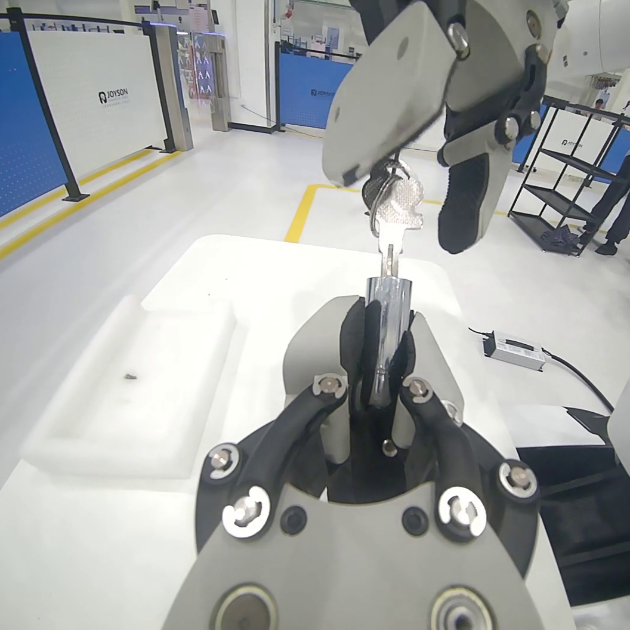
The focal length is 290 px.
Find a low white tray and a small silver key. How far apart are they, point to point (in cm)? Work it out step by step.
Low white tray: pixel (129, 412), depth ≈ 32.7 cm
Small silver key: pixel (397, 215), depth ≈ 11.8 cm
Gap across the image ≈ 32.8 cm
Depth gap = 32.7 − 11.8 = 20.9 cm
Total distance = √(gap across the image² + depth gap²) = √(32.8² + 20.9²) = 38.9 cm
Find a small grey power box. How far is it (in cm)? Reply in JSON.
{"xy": [500, 346], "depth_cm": 137.7}
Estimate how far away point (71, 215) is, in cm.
188.3
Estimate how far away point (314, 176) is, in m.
3.08
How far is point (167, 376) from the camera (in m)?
0.37
